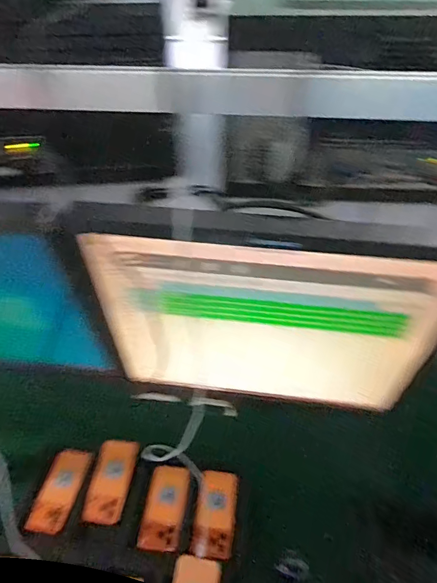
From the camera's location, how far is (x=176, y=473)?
85.9 centimetres

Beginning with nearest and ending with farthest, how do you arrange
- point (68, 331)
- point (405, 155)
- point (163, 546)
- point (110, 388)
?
point (405, 155) < point (163, 546) < point (68, 331) < point (110, 388)

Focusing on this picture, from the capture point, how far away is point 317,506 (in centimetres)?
75.1

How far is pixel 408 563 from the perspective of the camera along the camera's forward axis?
0.628m

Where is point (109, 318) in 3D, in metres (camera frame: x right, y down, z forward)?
(-0.125, 0.031, 0.446)

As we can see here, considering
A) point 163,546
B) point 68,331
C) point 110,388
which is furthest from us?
point 110,388

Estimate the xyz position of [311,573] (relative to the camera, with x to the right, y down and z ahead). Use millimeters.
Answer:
(167, 505, 697)

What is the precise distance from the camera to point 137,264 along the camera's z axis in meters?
0.365

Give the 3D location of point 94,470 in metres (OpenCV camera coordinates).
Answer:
(-0.273, 0.394, 0.857)

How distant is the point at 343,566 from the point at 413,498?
174mm

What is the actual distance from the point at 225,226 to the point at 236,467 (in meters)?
0.697

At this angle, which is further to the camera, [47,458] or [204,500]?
[47,458]

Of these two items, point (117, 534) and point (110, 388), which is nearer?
point (117, 534)

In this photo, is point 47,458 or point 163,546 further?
point 47,458

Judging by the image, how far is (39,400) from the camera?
35.18 inches

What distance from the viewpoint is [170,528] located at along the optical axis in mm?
777

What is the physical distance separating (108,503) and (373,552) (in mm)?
520

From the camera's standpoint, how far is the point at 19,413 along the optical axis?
87.4 cm

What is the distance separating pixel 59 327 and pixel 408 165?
0.720m

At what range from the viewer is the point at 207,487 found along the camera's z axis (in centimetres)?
84.0

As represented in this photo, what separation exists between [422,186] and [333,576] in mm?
665

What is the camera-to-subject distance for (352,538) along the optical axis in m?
0.699

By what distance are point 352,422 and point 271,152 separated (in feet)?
1.870
